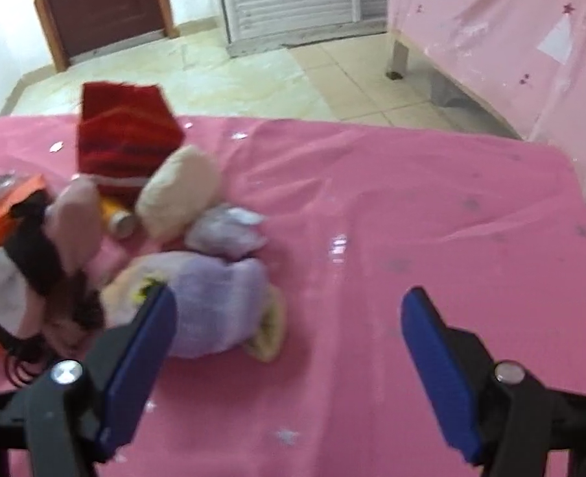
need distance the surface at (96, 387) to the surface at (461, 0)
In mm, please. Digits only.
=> 1470
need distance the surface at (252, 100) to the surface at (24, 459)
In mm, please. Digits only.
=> 1749
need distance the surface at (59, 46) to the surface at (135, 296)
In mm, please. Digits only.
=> 2830
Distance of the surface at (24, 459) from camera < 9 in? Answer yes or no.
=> yes
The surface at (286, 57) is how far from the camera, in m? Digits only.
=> 1.991
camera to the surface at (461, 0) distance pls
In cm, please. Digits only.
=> 110.7
